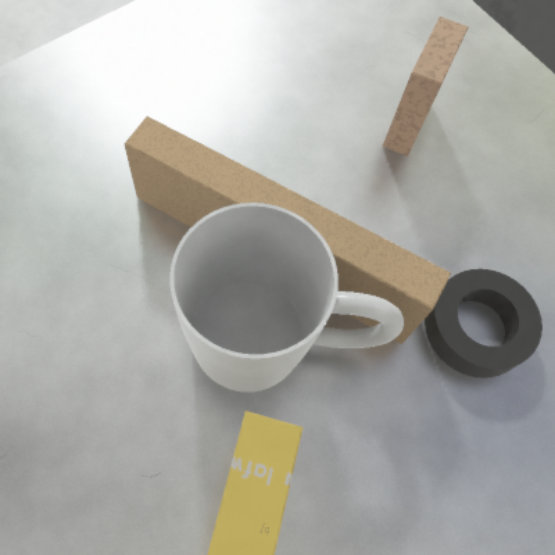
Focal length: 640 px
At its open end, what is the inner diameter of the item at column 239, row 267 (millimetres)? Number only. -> 69
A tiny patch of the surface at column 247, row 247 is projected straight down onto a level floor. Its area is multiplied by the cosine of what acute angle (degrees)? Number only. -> 86
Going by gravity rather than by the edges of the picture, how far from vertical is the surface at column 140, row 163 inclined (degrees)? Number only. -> 0
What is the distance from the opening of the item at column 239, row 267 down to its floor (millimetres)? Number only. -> 79
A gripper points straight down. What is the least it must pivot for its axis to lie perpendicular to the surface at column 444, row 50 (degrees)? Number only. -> 0
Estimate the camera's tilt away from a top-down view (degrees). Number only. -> 23
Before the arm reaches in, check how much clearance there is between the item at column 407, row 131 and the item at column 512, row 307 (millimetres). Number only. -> 87
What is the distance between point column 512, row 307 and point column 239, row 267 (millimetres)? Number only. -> 148
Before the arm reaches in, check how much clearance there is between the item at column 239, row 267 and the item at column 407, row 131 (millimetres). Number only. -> 117
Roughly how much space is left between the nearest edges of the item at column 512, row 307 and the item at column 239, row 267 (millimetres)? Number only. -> 36
